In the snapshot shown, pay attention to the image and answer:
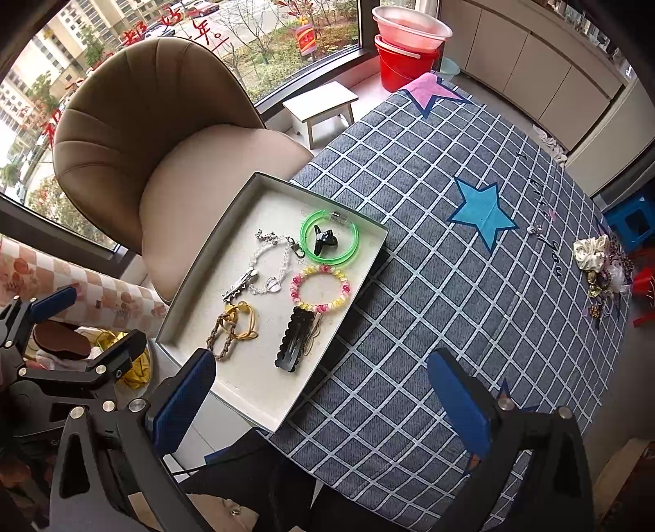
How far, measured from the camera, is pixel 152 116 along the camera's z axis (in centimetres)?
46.7

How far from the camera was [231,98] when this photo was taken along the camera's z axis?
0.49 metres

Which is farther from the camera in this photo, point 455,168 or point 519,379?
point 455,168

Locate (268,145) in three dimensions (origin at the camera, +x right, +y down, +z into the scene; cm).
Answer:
(-12.6, -32.1, 53.6)

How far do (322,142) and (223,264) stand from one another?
969mm

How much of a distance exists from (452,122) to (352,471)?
607 mm

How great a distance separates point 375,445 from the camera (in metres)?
0.27

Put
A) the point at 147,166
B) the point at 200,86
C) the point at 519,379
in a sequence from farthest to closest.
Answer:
1. the point at 147,166
2. the point at 200,86
3. the point at 519,379

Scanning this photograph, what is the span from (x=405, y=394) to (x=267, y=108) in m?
1.14

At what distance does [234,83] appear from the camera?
0.45 m

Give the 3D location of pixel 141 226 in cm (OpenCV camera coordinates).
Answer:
(-49.2, -14.4, 55.1)

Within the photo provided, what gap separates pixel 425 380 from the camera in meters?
0.29

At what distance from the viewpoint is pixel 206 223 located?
50.2 cm

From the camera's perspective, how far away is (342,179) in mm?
357

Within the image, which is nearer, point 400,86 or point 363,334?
point 363,334

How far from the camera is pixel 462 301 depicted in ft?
0.99

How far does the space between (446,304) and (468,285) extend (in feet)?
0.15
